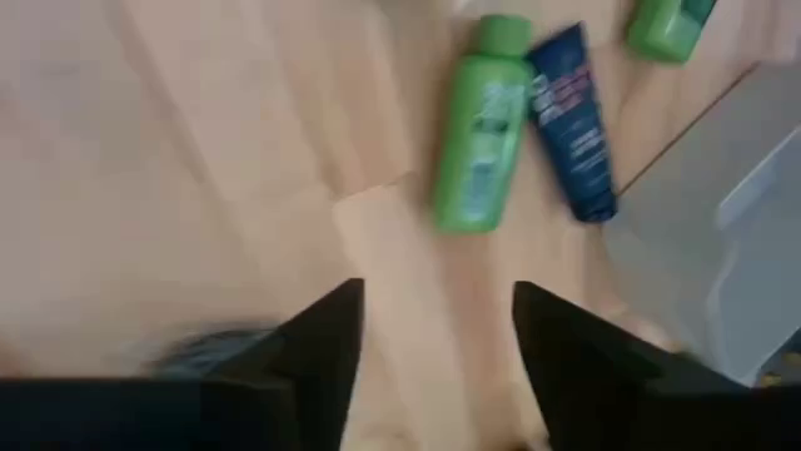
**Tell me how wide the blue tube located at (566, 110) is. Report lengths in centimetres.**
3.4 centimetres

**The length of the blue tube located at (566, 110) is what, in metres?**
0.100 metres

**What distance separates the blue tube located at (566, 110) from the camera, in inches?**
8.0 inches

